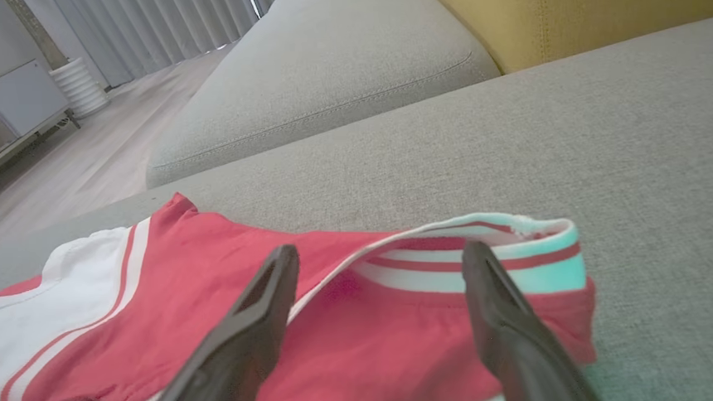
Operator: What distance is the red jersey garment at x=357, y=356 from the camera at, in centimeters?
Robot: 14.0 cm from the camera.
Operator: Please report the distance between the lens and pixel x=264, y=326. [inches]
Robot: Approximately 3.2 in.
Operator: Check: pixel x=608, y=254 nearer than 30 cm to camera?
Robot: yes
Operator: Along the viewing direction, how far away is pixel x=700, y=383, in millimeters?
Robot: About 118 mm from the camera.
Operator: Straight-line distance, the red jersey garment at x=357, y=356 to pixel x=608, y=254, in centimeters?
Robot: Roughly 11.2 cm.
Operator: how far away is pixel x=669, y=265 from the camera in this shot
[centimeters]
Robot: I'd say 15.1 cm.
